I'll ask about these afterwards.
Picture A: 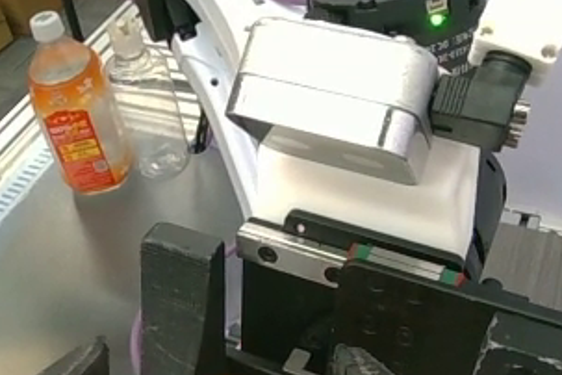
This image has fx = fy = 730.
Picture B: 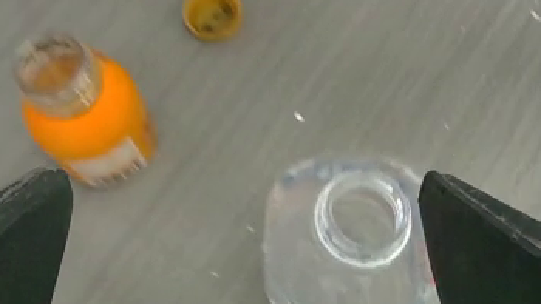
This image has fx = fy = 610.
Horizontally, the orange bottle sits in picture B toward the left.
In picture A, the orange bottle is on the left.
